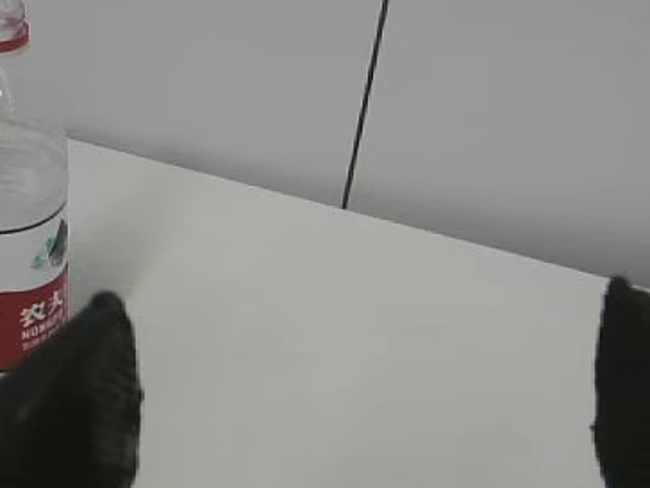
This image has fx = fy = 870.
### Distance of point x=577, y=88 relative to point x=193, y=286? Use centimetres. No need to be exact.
About 29 cm.

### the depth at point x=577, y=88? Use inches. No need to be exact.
About 23 in.

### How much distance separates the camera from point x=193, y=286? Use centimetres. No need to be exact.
About 59 cm.

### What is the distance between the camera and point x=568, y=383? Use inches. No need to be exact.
About 22 in.

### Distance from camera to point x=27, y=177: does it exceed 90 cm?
No.

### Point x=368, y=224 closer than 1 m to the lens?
Yes.

